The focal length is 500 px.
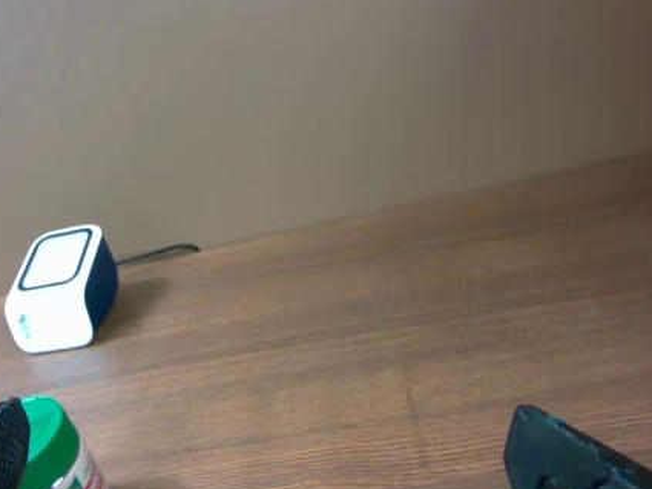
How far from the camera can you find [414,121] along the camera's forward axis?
1.977 feet

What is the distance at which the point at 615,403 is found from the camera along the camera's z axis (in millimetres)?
323

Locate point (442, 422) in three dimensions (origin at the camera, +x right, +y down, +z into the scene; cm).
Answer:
(7.4, 11.4, 32.9)

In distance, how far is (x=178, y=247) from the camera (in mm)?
639

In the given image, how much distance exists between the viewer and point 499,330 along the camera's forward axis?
1.320 feet

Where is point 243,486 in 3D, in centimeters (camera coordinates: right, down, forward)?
(-5.2, 15.2, 30.6)

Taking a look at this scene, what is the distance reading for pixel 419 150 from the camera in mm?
620

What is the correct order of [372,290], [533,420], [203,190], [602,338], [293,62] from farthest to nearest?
[203,190], [293,62], [372,290], [602,338], [533,420]

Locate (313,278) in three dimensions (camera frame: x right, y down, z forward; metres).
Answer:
(-0.014, 0.035, 0.527)

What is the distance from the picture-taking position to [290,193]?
62.4 cm

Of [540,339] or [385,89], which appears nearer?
[540,339]

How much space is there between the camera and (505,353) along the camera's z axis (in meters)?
0.378

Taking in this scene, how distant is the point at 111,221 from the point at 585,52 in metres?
0.594

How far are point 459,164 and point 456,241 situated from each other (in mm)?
135

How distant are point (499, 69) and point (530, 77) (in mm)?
38

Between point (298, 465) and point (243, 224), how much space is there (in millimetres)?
372

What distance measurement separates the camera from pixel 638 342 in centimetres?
36.7

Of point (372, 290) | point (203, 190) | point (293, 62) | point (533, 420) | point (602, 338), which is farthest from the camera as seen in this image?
point (203, 190)

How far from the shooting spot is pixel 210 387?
39.7cm

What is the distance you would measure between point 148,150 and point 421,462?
454 mm

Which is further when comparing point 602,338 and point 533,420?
point 602,338

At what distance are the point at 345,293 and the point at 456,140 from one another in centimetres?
25.7

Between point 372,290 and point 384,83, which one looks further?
point 384,83
